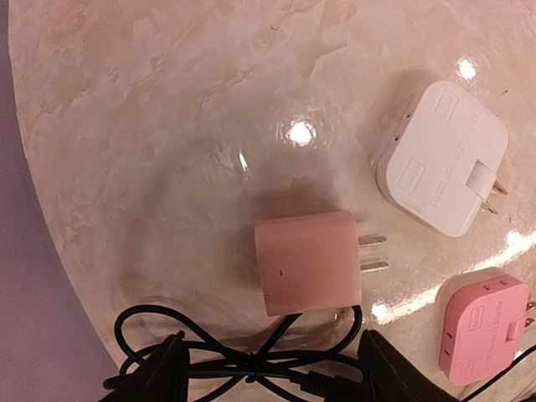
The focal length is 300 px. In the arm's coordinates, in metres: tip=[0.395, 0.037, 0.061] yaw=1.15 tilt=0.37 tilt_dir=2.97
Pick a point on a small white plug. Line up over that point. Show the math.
Small white plug: at (441, 158)
Going straight down, the gripper lands at: (278, 312)
Gap right in the image ≈ 0.075 m
Gap up in the image ≈ 0.067 m
Image right, in the arm's axes = (cos(yaw), sin(yaw)) = (cos(1.15), sin(1.15)) = (0.408, 0.913)
Image up, in the arm's axes = (-sin(yaw), cos(yaw)) = (-0.913, 0.408)
Move = gap right × image right + gap up × image up = 0.075 × (0.408, 0.913) + 0.067 × (-0.913, 0.408) = (-0.031, 0.096) m
Target = tip + move = (0.395, 0.037) + (-0.031, 0.096) = (0.364, 0.133) m
Distance to move = √((-0.031)² + 0.096²) = 0.101 m
Lined up before the move (within 0.02 m)? 0.101 ≥ 0.02, so no
